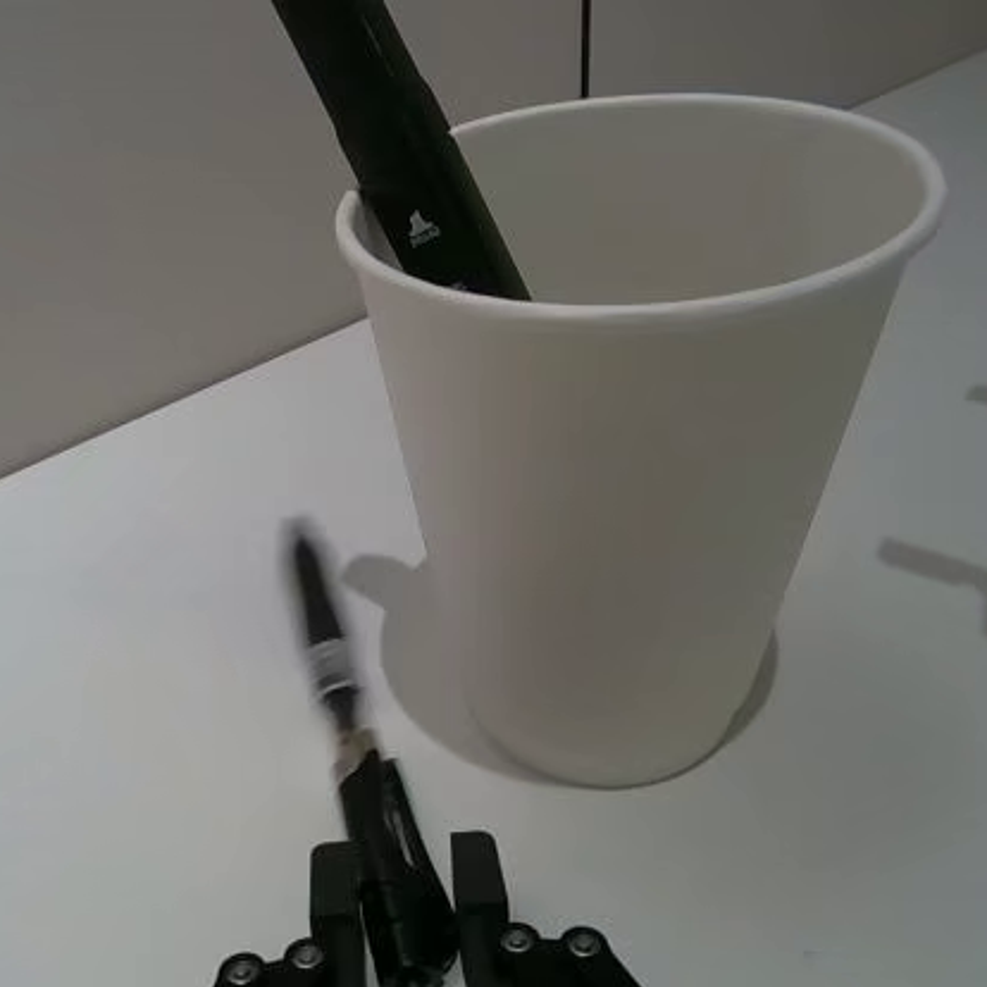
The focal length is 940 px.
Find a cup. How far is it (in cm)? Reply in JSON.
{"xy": [654, 478], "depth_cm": 13.0}
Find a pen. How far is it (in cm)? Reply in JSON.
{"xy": [330, 680], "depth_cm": 22.8}
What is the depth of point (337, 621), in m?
0.245
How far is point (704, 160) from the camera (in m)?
0.171
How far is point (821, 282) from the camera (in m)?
0.110
